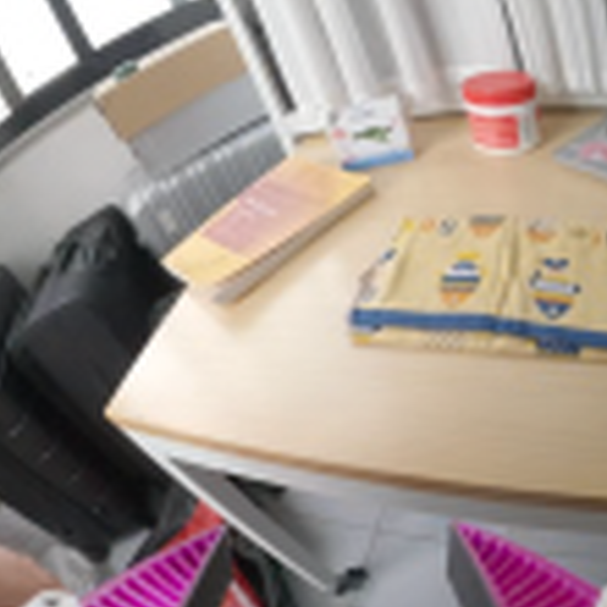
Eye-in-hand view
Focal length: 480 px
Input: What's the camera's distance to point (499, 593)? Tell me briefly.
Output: 96 mm, roughly.
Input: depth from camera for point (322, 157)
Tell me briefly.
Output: I'd estimate 712 mm.
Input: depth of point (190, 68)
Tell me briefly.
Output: Approximately 880 mm.
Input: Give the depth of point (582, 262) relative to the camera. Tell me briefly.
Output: Looks like 363 mm.
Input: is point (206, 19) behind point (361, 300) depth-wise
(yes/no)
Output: Yes.
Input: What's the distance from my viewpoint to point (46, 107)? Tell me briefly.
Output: 1115 mm or so.
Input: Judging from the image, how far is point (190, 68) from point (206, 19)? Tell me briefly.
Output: Somewhere around 413 mm.
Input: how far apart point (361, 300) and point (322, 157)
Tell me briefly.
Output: 363 mm or so.
